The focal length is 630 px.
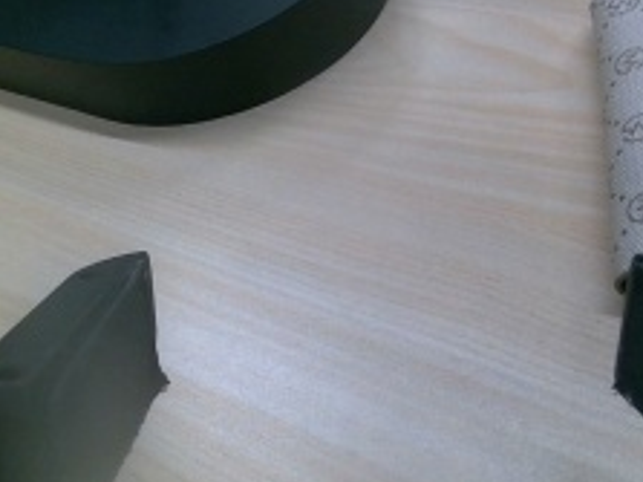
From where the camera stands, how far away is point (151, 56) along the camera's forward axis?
0.250 metres

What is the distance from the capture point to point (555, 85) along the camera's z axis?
0.197 m

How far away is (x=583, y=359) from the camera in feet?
0.481

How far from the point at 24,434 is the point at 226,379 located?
10.2 centimetres

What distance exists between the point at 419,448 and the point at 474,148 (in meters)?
0.092

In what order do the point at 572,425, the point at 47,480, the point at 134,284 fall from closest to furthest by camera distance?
the point at 47,480, the point at 134,284, the point at 572,425

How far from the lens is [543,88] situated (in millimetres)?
197

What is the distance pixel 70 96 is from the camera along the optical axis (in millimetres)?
235

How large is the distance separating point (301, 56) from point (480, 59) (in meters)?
0.060

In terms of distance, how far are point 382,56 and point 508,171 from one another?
0.069 m

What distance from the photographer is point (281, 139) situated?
0.688 ft

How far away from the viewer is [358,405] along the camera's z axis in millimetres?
153

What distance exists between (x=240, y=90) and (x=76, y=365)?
0.157 m

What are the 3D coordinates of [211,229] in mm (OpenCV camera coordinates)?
(-34, -4, 195)

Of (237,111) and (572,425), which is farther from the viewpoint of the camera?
(237,111)

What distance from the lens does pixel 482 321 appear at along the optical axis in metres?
0.158

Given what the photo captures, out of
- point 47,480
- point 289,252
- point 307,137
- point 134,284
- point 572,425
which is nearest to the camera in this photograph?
point 47,480

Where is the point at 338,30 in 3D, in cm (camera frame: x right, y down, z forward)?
(0.6, -7.3, 21.8)

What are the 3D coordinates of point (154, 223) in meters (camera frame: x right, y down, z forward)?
(-0.053, -0.006, 0.202)

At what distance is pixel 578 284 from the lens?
0.517 ft

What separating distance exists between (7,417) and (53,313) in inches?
0.73

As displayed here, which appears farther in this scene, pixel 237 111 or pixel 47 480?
pixel 237 111

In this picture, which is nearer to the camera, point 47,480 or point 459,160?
point 47,480
